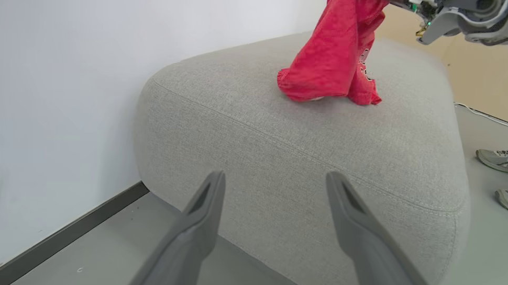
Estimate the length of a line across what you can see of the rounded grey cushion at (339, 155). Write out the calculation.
Actual size ≈ 47.8 cm
Edge pixels: (184, 60), (466, 233)
Apparent size = √((466 − 184)² + (233 − 60)²) = 331 px
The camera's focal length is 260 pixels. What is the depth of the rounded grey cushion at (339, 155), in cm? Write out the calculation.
Depth = focal length × actual size ÷ apparent size = 260 × 47.8 ÷ 331 = 37.5 cm
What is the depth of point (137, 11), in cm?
38.8
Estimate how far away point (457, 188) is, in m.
0.30
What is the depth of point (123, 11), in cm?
37.0
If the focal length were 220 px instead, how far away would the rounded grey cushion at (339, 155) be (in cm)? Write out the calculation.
Depth = focal length × actual size ÷ apparent size = 220 × 47.8 ÷ 331 = 31.8 cm
